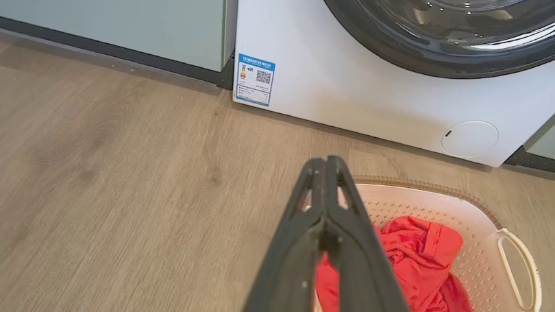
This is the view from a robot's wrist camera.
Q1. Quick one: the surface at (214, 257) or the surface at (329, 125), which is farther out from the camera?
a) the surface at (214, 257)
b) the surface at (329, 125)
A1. b

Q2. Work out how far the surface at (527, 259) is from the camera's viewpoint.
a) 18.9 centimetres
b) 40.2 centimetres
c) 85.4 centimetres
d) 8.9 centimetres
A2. b

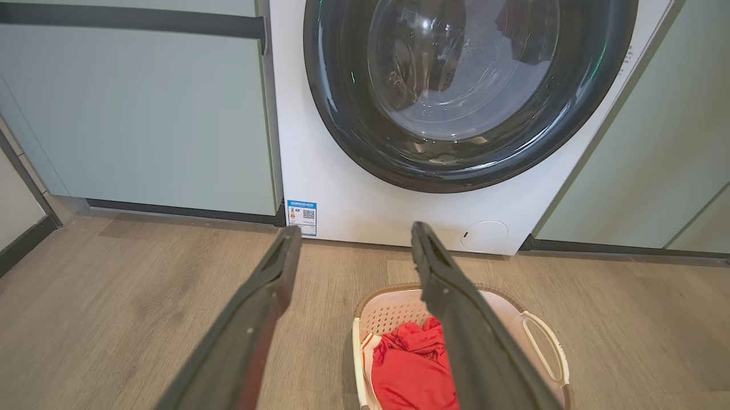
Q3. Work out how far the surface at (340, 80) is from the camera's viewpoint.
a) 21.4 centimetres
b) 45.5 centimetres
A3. b

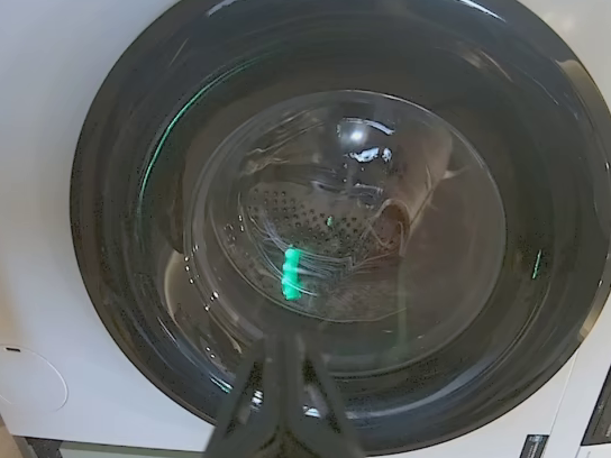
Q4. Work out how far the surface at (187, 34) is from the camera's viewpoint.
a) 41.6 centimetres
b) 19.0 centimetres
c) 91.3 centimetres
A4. a

